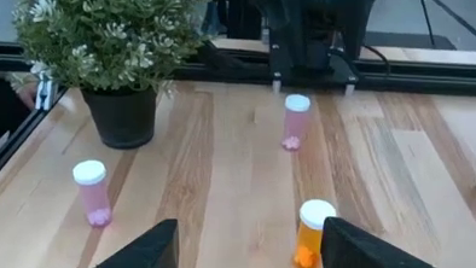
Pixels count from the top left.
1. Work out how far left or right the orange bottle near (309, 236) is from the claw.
Right 2.4 in.
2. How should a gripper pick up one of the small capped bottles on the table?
Close the fingers gently around its sides and lift it straight up, keeping it upright.
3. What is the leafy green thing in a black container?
It is a potted plant.
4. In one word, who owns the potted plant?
Unknown
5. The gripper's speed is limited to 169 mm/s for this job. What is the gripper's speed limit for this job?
169 mm/s
